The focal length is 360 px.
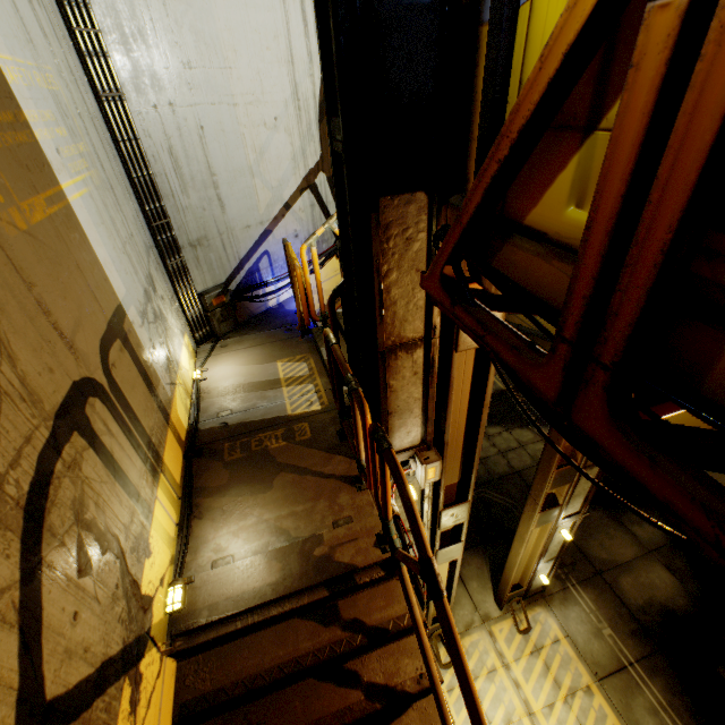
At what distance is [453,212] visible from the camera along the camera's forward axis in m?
2.03

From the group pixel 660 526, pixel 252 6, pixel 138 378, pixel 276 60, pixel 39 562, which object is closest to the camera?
pixel 660 526

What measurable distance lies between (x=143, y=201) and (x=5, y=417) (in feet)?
13.2

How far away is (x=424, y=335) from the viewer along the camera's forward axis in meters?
3.14

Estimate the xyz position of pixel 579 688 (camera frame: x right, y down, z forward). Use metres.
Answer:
(4.07, 6.11, 6.80)

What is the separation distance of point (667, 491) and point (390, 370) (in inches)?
91.9

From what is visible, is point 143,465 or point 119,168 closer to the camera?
point 143,465

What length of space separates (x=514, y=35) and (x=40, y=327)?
2.86 m

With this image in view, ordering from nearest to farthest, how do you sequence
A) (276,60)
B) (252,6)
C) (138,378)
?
1. (138,378)
2. (252,6)
3. (276,60)

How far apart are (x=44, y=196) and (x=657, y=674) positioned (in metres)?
11.5

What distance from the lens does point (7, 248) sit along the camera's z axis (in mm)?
2094

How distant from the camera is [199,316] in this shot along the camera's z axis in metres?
6.00

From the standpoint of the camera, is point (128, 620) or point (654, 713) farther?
point (654, 713)

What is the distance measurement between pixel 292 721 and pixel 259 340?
15.8ft

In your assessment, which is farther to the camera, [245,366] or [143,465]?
[245,366]

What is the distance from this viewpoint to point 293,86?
613 centimetres

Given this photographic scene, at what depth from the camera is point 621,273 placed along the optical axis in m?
0.99

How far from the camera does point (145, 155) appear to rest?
4.70m

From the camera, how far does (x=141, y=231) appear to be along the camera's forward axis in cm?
467

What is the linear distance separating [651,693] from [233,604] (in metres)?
8.47

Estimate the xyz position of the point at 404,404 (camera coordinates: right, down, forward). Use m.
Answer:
(0.42, 0.42, 3.55)

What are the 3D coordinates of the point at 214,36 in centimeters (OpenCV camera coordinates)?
(-202, -445, 496)

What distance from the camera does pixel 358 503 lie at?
3.57 meters
